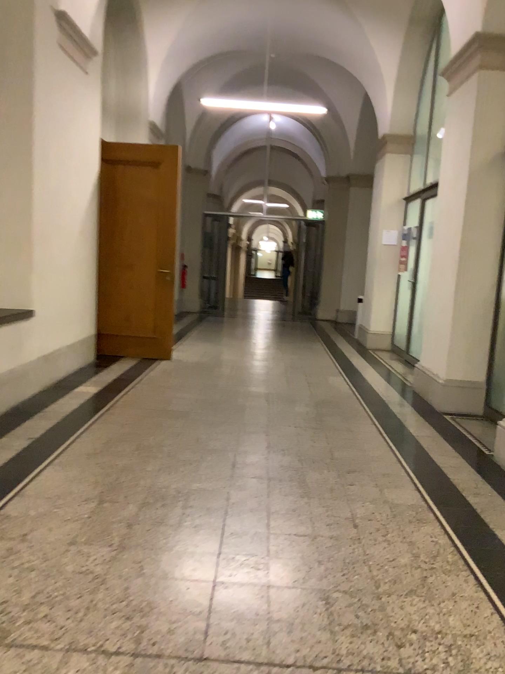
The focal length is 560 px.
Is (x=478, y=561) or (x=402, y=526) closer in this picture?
(x=478, y=561)

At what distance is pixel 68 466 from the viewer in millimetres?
3010

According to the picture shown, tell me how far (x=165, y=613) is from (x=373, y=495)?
54.9 inches

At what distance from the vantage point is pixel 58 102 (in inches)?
176

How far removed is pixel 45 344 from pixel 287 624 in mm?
3351

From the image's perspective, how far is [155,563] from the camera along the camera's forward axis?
6.97 ft

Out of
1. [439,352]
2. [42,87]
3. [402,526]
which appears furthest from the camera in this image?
[439,352]

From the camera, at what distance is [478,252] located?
15.3ft

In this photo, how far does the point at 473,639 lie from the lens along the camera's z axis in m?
1.80

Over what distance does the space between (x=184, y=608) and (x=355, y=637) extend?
0.57 m

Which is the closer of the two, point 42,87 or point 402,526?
point 402,526

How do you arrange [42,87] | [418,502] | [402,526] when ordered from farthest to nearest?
[42,87], [418,502], [402,526]

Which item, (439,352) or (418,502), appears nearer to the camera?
(418,502)

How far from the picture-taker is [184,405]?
170 inches

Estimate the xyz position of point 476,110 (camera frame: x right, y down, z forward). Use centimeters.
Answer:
(186, -181, 462)

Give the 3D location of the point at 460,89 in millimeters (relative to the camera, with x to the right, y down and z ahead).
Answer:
(1749, -2009, 4676)

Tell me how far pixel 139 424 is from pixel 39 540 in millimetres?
1565

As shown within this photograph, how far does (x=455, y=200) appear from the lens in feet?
15.6

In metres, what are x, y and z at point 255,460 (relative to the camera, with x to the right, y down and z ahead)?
(0.02, 0.77, 3.27)

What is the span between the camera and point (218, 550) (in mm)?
2258

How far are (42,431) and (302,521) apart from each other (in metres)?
1.87

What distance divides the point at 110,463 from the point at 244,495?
800mm

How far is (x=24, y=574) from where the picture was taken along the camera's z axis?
2012 millimetres
